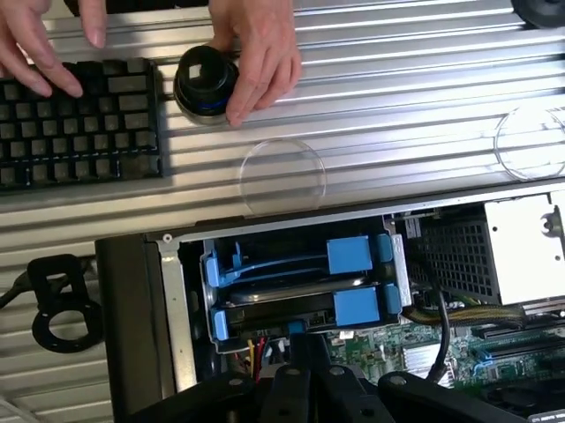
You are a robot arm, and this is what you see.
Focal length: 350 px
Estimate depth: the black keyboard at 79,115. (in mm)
Roughly 337 mm

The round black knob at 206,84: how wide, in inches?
Roughly 2.2 in

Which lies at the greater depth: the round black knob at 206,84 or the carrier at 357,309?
The round black knob

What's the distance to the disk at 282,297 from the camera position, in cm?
Roughly 21.3 cm

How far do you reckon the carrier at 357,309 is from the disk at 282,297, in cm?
Roughly 4.5 cm

